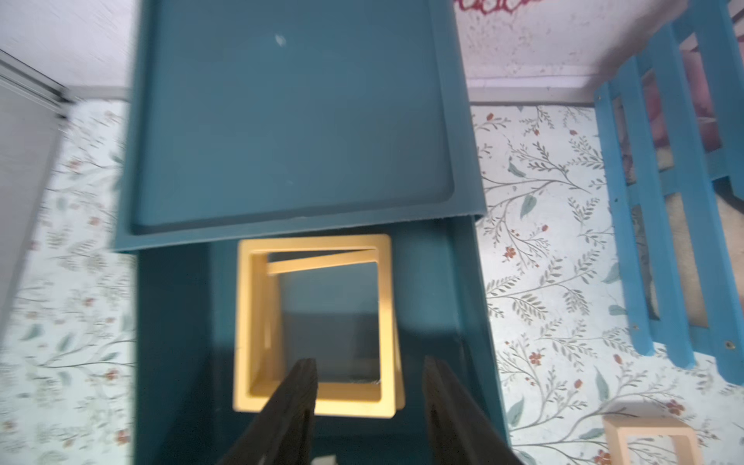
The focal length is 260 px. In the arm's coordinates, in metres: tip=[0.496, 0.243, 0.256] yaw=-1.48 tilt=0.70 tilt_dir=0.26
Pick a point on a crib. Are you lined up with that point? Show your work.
Crib: at (652, 326)
Where the gripper would land, going straight down: (397, 317)
Offset right in the picture ≈ 0.265 m
Offset up in the picture ≈ -0.003 m
Picture right, in the arm's axes = (cos(yaw), sin(yaw)) = (cos(-1.48), sin(-1.48)) = (0.091, -0.996)
Picture up, in the arm's axes = (-sin(yaw), cos(yaw)) = (0.996, 0.091)
Move = offset right * picture right + offset up * picture up = 0.265 * (0.091, -0.996) + (-0.003) * (0.996, 0.091) = (0.021, -0.264) m
New position = tip + move = (0.496, 0.243) + (0.021, -0.264) = (0.517, -0.021) m
Length of the move = sqrt(0.021^2 + (-0.264)^2) = 0.265 m
Lined up (within 0.02 m)? 0.265 >= 0.02, so no
